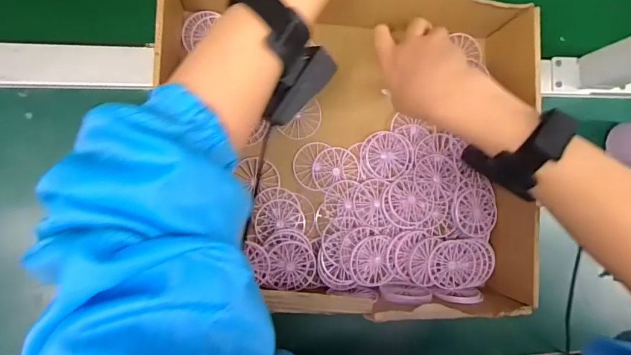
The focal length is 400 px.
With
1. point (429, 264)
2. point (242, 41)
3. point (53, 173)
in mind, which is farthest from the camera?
point (429, 264)

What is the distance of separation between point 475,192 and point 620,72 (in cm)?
19.9

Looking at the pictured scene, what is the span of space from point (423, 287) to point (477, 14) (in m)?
0.274

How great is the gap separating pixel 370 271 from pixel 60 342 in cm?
28.0

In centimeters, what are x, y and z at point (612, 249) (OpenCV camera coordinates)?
(20.7, 5.0, 27.9)

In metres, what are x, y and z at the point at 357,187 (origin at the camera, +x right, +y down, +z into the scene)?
(0.044, 0.010, 0.416)

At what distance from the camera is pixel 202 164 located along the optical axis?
0.219m

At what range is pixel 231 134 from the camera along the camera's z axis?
0.254 m

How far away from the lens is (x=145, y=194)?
8.03 inches

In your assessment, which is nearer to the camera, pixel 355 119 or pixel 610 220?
pixel 610 220

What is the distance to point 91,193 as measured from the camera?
0.203 m

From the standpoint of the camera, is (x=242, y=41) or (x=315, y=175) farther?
(x=315, y=175)

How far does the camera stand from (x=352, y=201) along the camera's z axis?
410 millimetres

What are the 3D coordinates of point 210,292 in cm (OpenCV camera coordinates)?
(-5.3, 5.9, 20.3)

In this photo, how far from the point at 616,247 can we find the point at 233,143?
0.892 ft

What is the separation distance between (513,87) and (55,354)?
1.380 feet

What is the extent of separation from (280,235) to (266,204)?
1.36 inches

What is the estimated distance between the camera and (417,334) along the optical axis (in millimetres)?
434

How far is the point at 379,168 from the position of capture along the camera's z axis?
0.421m

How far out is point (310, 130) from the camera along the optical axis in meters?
0.420

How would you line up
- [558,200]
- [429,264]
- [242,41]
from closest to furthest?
[242,41] < [558,200] < [429,264]

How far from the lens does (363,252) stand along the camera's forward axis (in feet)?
1.308
